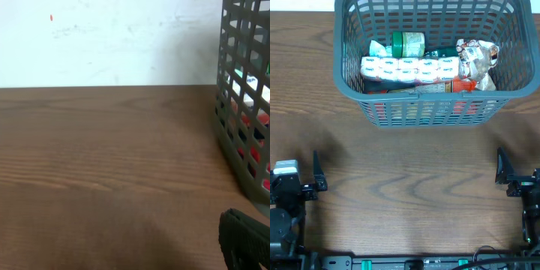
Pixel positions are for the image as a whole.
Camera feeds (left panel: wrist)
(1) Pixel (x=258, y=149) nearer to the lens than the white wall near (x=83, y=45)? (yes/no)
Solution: yes
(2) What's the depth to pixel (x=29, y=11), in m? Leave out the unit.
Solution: 0.518
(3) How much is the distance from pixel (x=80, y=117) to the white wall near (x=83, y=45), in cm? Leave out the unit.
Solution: 19.2
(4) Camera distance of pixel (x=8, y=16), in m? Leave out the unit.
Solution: 0.522
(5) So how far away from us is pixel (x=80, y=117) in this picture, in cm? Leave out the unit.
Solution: 48.8
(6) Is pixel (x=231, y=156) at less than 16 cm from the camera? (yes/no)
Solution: no
